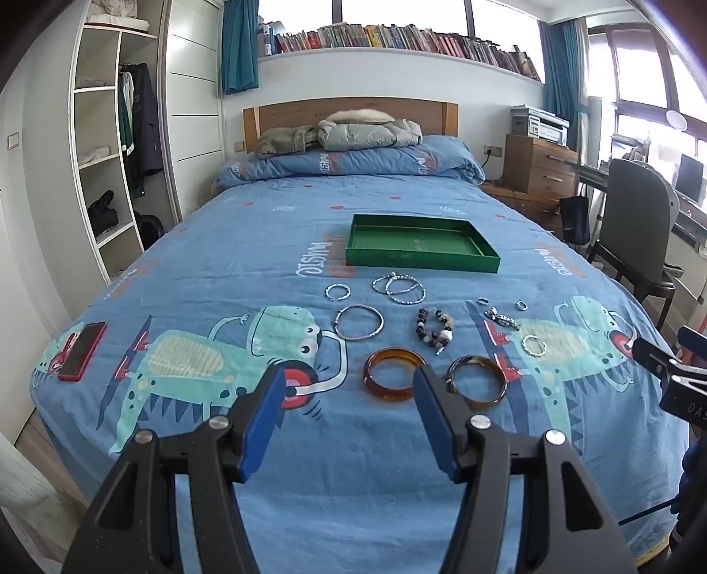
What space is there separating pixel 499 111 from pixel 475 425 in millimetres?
2413

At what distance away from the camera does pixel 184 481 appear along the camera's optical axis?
0.594ft

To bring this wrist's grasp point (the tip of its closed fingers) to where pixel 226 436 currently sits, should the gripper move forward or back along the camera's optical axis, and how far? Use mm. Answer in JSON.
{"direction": "back", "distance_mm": 63}

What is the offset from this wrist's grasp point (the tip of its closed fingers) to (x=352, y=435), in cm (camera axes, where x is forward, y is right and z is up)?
(12.0, 0.3, -10.5)

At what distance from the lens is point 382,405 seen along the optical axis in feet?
0.91

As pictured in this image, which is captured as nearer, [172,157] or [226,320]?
[226,320]

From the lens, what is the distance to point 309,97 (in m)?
1.58

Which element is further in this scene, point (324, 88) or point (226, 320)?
point (324, 88)

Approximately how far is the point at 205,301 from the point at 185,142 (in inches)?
59.03

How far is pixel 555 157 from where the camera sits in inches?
53.24

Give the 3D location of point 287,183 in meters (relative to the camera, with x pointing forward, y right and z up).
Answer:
(1.280, -0.319, 0.584)

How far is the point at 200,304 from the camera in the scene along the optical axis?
42.8 centimetres

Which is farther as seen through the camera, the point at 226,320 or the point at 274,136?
the point at 274,136

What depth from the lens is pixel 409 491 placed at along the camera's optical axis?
201mm

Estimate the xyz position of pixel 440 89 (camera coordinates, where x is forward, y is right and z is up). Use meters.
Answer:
(1.499, 0.676, 1.553)

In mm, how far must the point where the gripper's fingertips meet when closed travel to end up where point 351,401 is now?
172

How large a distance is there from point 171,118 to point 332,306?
1597 millimetres

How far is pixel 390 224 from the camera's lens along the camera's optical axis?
2.196 ft

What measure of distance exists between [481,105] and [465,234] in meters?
1.76

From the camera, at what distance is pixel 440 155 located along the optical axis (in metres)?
1.37

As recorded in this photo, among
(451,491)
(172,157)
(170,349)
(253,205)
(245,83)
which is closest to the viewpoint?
(451,491)

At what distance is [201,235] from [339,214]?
0.43 metres

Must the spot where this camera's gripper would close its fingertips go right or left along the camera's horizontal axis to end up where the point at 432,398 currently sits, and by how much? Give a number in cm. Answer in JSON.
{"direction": "right", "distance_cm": 2.9}

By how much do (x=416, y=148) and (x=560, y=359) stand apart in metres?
1.45

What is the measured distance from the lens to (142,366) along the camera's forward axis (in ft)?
1.03

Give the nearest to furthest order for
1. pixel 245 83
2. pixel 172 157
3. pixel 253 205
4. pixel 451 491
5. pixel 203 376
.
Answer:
pixel 451 491, pixel 203 376, pixel 253 205, pixel 172 157, pixel 245 83

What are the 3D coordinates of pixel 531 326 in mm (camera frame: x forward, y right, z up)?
(354, 283, -45)
